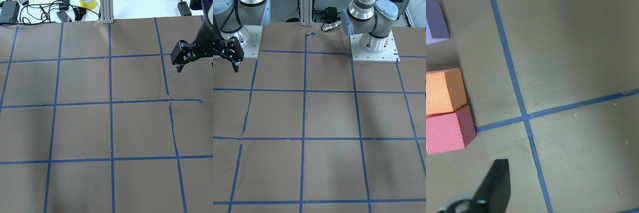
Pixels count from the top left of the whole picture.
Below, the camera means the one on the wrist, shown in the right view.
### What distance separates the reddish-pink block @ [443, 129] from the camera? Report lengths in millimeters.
approximately 421mm

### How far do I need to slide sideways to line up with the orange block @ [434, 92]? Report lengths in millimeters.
left: 222mm

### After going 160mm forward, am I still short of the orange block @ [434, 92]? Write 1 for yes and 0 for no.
1

